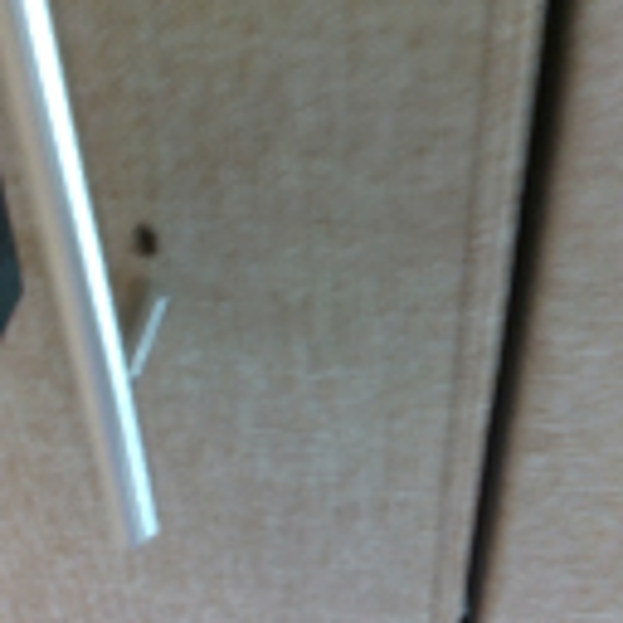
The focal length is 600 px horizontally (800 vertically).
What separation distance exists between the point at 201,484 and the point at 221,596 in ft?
0.14

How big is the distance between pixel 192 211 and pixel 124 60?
0.105 ft

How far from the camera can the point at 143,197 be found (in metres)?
0.16

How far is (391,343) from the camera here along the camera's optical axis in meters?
0.17

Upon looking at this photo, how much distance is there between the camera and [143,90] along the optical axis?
148 millimetres

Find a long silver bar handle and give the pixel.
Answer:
(85, 279)

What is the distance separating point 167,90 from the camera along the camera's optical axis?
0.15 meters

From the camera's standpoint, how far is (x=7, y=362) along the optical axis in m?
0.18

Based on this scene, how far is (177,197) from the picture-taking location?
15.9cm

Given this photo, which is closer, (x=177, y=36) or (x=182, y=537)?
(x=177, y=36)

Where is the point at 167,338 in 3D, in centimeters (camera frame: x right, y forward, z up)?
(-4.3, 17.8, -0.6)

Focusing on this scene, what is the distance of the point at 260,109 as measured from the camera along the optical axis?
14.9 centimetres

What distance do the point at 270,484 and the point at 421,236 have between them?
0.08 meters

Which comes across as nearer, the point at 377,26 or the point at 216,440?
the point at 377,26

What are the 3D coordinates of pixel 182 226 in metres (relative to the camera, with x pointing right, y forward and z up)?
(-0.035, 0.162, 0.017)

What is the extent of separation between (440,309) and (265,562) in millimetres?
96

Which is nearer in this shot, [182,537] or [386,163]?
[386,163]

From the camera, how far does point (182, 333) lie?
177 millimetres
